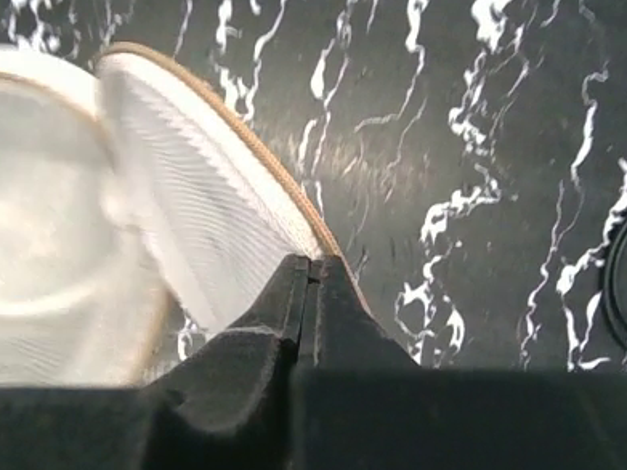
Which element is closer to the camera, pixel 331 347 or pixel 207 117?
pixel 331 347

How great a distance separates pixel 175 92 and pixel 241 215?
0.104 ft

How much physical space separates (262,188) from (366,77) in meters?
0.33

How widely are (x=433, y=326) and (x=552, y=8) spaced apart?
0.24 metres

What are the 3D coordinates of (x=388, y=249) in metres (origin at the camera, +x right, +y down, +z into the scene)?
(0.052, 0.009, 0.474)

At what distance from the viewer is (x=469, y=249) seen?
1.581ft

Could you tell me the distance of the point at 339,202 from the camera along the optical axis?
18.41 inches

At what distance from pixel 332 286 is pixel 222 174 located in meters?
0.05

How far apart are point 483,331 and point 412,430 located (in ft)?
1.55

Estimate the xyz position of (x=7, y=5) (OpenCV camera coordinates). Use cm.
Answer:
(-19.1, -14.3, 43.2)

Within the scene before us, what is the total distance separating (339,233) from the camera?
46.9 centimetres

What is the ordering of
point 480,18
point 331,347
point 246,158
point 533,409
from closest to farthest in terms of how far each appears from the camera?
point 533,409, point 331,347, point 246,158, point 480,18

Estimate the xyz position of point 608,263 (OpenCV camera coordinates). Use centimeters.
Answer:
(21.4, 2.1, 49.5)

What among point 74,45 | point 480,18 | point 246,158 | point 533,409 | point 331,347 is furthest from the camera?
point 480,18

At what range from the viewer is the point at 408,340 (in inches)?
18.86

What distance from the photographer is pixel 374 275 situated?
47.3 centimetres

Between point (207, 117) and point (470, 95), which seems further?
point (470, 95)

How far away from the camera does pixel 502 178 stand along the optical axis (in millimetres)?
483

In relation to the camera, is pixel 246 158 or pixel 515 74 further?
pixel 515 74

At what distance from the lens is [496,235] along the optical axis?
0.48 m

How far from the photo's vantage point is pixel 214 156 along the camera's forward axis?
15.7cm

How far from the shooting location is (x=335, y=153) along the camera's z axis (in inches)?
18.33

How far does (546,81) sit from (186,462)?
0.49 meters
